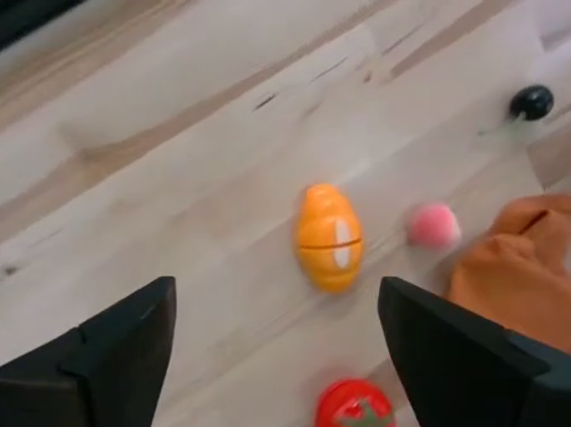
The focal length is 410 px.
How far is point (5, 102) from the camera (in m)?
0.242
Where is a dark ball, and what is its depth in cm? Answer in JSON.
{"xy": [534, 100], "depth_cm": 27.6}
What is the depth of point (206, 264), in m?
0.275
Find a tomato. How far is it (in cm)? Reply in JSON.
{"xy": [355, 425], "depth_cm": 25.9}
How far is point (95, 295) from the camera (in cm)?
26.7
